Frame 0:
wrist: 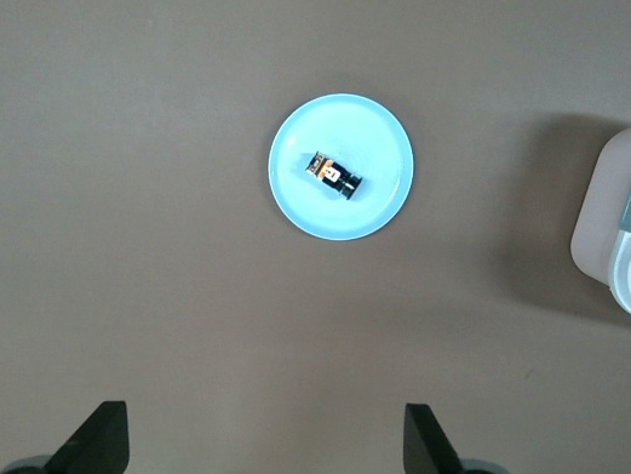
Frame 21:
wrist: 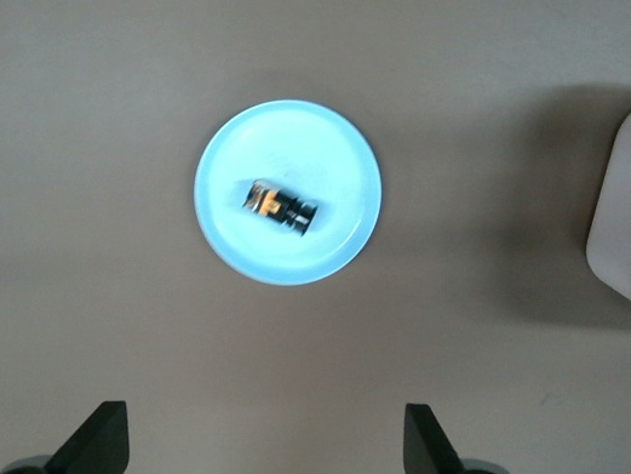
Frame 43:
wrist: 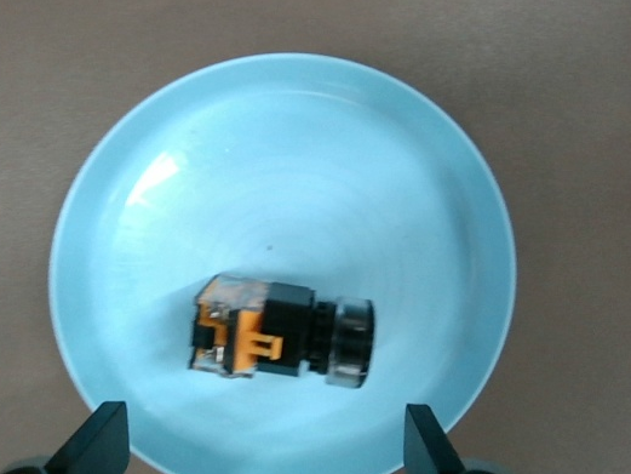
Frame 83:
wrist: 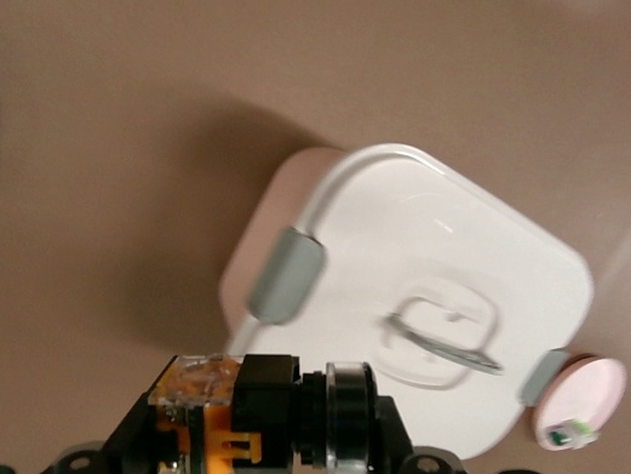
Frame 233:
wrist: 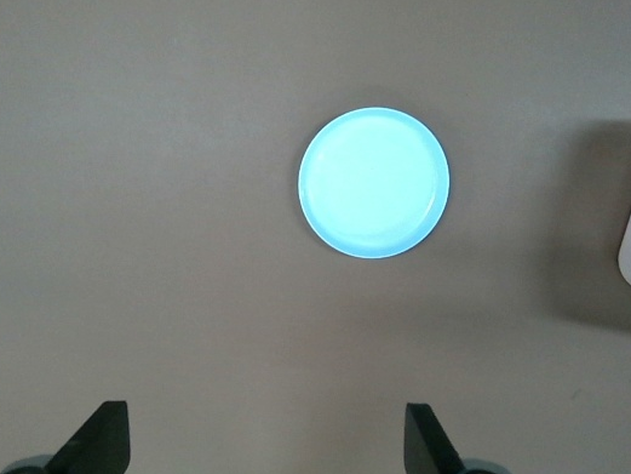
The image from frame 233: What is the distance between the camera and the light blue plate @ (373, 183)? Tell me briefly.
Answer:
601 mm or so.
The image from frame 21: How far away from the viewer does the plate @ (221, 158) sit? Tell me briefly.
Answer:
About 468 mm from the camera.
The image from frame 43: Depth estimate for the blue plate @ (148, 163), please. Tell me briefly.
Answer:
179 mm or so.
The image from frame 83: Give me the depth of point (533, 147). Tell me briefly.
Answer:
Close to 570 mm.
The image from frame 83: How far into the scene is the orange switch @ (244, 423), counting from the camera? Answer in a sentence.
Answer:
I'd estimate 129 mm.
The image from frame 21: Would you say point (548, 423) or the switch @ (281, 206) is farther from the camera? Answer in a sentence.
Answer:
Point (548, 423) lies farther out.
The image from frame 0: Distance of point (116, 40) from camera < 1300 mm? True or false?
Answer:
true
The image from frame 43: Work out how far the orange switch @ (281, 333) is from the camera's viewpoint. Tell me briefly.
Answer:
Around 171 mm.
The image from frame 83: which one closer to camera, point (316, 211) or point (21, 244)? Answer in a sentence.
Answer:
That's point (316, 211).
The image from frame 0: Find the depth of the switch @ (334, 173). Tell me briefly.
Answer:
Depth: 593 mm.
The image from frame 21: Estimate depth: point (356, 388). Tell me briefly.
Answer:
Roughly 552 mm from the viewpoint.
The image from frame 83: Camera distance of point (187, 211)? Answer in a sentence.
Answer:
I'd estimate 429 mm.
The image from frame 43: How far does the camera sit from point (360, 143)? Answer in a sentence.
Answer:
I'd estimate 191 mm.
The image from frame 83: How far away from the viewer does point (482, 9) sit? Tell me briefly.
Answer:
Somewhere near 481 mm.
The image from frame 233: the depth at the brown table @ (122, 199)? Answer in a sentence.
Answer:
I'd estimate 620 mm.
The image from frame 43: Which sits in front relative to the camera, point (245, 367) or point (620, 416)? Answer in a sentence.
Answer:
Point (245, 367) is the nearer one.
